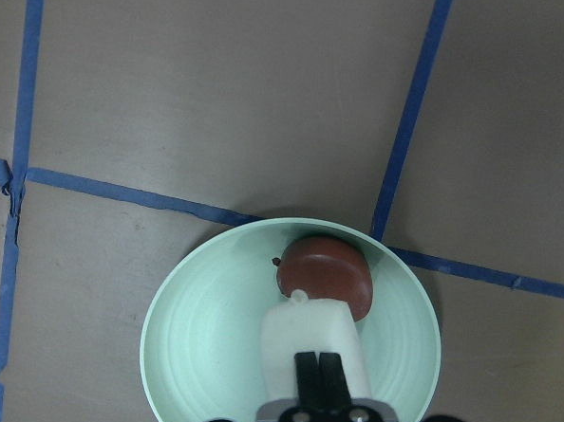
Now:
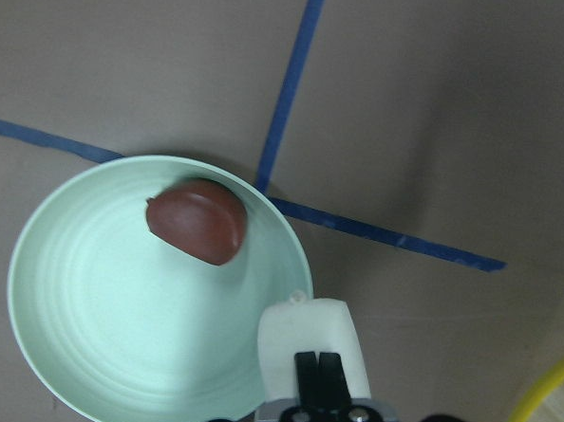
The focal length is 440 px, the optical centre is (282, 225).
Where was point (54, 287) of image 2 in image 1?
[176, 346]
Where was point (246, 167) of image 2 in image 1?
[362, 218]
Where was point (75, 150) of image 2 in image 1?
[193, 211]
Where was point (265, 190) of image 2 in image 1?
[382, 239]
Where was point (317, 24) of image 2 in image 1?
[433, 75]
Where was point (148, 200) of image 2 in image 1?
[273, 259]
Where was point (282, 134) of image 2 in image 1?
[397, 184]
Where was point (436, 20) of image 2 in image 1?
[551, 64]
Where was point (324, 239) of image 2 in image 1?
[439, 284]
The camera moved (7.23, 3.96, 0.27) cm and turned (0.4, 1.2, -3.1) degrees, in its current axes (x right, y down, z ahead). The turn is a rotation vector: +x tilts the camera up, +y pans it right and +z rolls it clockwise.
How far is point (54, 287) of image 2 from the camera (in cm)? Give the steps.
Same point in image 1: (176, 346)
Lens distortion: small
With the camera's turn undone = (176, 346) rotated by (-0.4, -1.2, 3.1) degrees = (159, 344)
Shift in x = 159 − 54 = 105 px
Pixels from centre = 159 − 282 = -123 px
Depth = (focal length × move right − pixels from centre × move ahead) / shift = (440 × 7.23 − (-123) × 0.27) / 105 = (3181.2 − (-33.21)) / 105 = 3214.41 / 105 = 30.6 cm
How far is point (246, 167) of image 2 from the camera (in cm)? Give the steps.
Same point in image 1: (362, 218)
Lens distortion: small
With the camera's turn undone = (362, 218) rotated by (-0.4, -1.2, 3.1) degrees = (353, 225)
Shift in x = 353 − 246 = 107 px
Pixels from centre = 353 − 282 = 71 px
Depth = (focal length × move right − pixels from centre × move ahead) / shift = (440 × 7.23 − 71 × 0.27) / 107 = (3181.2 − 19.17) / 107 = 3162.03 / 107 = 29.6 cm
